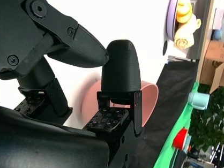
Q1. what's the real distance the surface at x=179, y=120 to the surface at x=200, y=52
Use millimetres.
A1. 924 mm.

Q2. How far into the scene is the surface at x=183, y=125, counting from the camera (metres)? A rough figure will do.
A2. 1.01 m.

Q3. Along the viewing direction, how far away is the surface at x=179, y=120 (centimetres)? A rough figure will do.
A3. 96 cm.

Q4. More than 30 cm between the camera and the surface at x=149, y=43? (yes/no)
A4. Yes.

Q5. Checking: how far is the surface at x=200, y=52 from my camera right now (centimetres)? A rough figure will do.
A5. 169 cm.

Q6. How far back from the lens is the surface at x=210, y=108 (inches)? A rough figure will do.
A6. 143 in.

